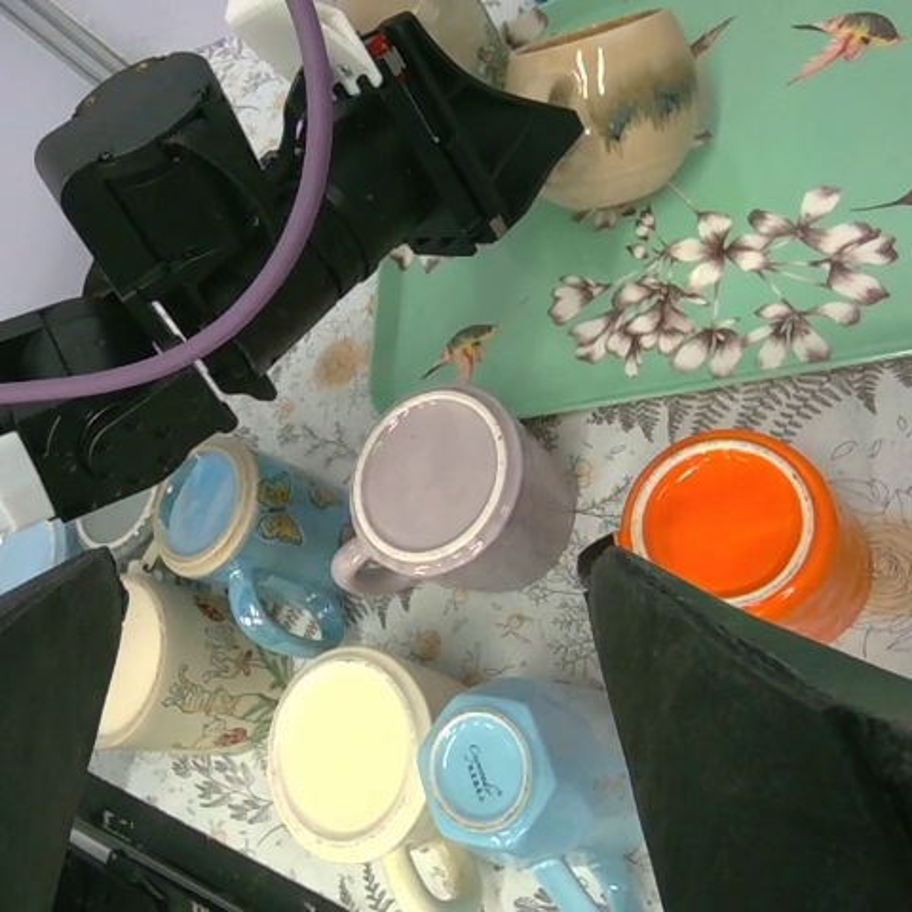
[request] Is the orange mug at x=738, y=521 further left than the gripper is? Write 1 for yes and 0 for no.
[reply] 0
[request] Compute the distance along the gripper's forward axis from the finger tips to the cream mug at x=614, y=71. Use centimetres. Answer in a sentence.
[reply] In the pointing direction, the distance still to close between the jaws and the cream mug at x=614, y=71 is 32.3 cm.
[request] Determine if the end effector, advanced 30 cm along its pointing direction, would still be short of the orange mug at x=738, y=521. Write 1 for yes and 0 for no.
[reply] 0
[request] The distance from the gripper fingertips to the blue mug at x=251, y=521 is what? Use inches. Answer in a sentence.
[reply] The separation between the fingertips and the blue mug at x=251, y=521 measures 12.1 in.
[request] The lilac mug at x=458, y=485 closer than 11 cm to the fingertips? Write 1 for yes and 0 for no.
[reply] 0
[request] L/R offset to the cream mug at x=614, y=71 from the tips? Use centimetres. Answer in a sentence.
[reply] The lateral move that lines the hand up with the cream mug at x=614, y=71 is 12.6 cm to the right.
